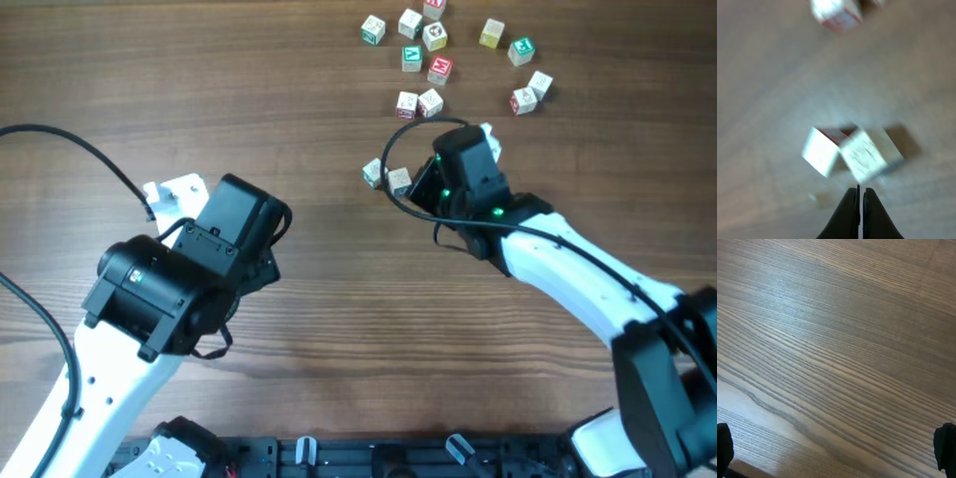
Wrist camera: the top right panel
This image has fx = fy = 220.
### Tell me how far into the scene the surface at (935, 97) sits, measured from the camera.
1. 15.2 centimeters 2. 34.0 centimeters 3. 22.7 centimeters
1. 15.2 centimeters

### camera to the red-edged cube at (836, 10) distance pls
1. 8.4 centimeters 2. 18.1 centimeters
2. 18.1 centimeters

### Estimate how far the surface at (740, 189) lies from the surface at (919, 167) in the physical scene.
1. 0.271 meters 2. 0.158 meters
1. 0.271 meters

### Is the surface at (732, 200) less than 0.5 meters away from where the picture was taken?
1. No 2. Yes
2. Yes

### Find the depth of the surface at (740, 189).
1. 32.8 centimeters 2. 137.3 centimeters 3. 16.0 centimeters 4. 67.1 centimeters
1. 32.8 centimeters

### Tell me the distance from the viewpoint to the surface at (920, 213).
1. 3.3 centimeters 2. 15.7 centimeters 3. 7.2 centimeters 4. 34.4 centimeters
2. 15.7 centimeters

